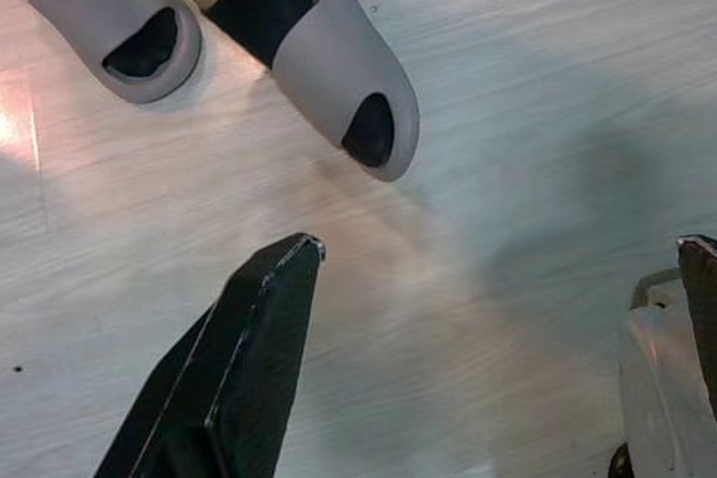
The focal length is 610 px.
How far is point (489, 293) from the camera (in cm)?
54.8
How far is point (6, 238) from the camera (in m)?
0.556
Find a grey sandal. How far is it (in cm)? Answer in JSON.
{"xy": [335, 61], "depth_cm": 51.4}
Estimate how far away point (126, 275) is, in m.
0.546
